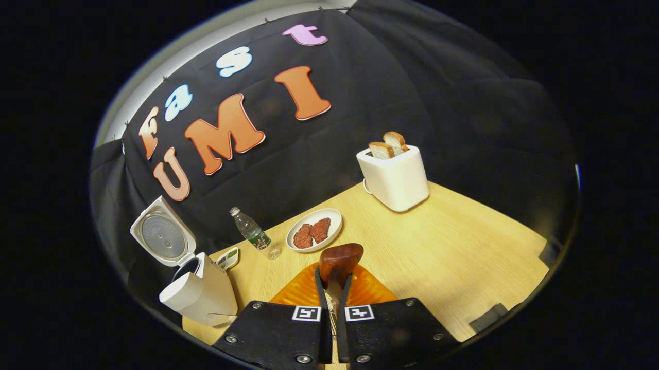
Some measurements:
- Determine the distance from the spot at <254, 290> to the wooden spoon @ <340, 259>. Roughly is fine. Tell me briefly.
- roughly 18 in
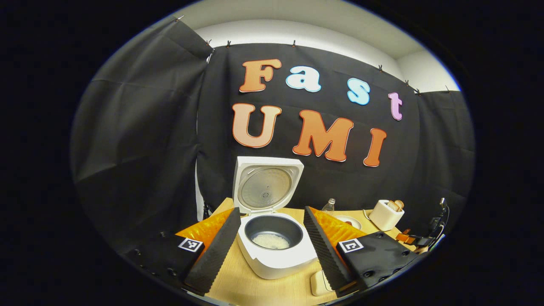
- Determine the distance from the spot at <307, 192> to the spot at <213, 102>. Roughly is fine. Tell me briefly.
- roughly 38 in
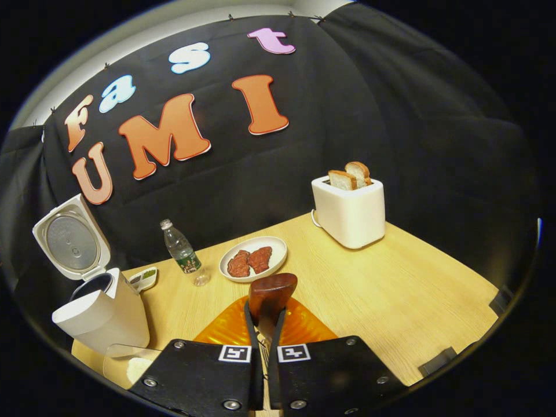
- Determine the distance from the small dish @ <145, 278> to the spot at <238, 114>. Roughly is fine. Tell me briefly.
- roughly 31 in
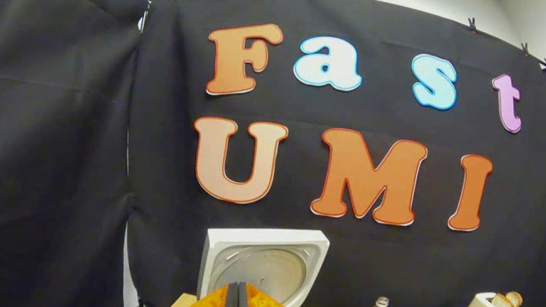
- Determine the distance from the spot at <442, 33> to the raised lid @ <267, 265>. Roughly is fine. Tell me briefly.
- roughly 45 in
